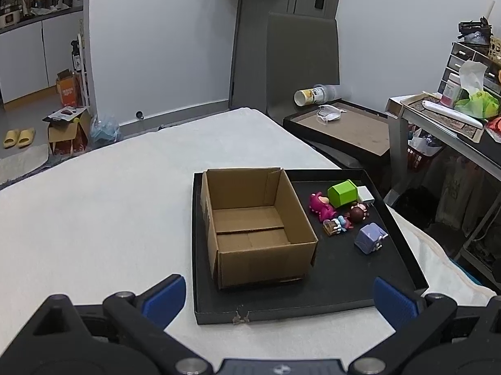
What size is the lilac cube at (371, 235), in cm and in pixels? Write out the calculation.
Actual size ≈ 6.1 cm
Endpoints: (360, 250), (379, 226)
Apparent size = sqrt((379 - 360)^2 + (250 - 226)^2) = 31 px
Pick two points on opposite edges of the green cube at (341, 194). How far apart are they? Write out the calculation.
Actual size ≈ 6.6 cm
Endpoints: (329, 198), (357, 189)
Apparent size = sqrt((357 - 329)^2 + (198 - 189)^2) = 29 px
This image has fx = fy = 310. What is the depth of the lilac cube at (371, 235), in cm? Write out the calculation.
Depth = focal length * actual size / apparent size = 310 * 6.1 / 31 = 61.0 cm
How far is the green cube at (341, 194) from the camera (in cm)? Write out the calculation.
Depth = focal length * actual size / apparent size = 310 * 6.6 / 29 = 70.6 cm
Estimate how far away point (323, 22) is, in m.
1.106
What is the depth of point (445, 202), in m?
0.916
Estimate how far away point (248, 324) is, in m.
0.443
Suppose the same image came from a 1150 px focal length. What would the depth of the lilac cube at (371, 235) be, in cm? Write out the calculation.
Depth = focal length * actual size / apparent size = 1150 * 6.1 / 31 = 226.3 cm
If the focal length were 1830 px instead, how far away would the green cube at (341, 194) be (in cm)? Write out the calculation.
Depth = focal length * actual size / apparent size = 1830 * 6.6 / 29 = 416.5 cm
